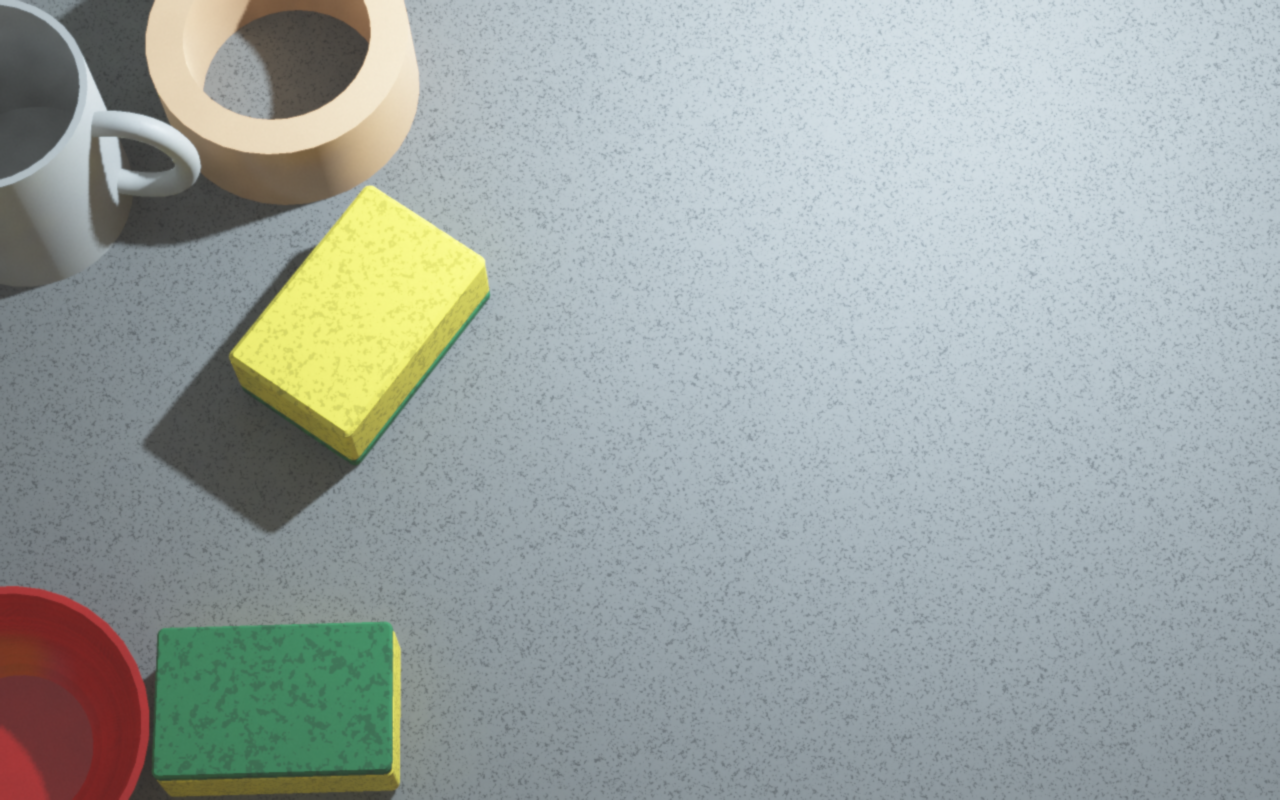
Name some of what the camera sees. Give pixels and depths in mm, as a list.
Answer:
- sponge [277,709]: 1012 mm

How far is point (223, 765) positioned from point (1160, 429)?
1.275 feet

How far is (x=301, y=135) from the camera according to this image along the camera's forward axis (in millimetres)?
1080

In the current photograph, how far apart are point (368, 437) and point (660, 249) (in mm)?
144

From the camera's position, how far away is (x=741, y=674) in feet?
3.439

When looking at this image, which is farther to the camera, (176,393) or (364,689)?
(176,393)

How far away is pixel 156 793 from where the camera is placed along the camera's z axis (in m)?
1.036

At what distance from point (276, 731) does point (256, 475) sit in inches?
4.67

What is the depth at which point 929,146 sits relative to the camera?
1.127 m

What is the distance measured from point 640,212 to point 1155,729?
29.4 cm

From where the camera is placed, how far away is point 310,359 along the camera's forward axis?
1.059m

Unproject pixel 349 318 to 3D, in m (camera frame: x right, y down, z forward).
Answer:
(-0.114, -0.032, 1.064)

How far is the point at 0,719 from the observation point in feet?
3.421

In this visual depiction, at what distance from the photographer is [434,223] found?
1118 millimetres

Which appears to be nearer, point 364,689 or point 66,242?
point 364,689

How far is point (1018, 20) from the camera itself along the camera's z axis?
1.147m

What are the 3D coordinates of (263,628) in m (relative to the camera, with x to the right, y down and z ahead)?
(-0.142, 0.086, 1.023)
